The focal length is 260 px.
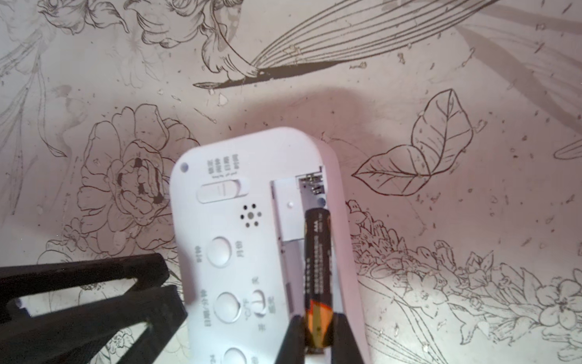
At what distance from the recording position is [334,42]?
0.151m

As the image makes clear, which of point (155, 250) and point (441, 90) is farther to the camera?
point (155, 250)

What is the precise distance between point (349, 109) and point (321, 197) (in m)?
0.061

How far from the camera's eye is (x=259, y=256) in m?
0.115

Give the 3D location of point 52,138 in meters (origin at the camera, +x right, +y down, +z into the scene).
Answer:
(-0.183, -0.031, 0.225)

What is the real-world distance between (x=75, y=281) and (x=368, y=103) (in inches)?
6.70

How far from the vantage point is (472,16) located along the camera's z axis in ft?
0.416

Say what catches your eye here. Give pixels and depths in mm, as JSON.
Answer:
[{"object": "battery", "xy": [317, 271], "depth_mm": 90}]

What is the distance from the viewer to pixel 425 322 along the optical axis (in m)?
0.135

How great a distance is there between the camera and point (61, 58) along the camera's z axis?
22.1cm

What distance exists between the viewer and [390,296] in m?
0.141

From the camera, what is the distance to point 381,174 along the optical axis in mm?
142

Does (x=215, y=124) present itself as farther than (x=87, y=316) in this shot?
Yes

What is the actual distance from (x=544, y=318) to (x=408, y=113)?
11.5 centimetres

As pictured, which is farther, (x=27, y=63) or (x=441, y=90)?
(x=27, y=63)

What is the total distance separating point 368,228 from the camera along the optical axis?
14.5 centimetres

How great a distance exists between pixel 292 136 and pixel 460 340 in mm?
130

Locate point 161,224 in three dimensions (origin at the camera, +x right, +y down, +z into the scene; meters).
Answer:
(-0.087, 0.027, 0.191)
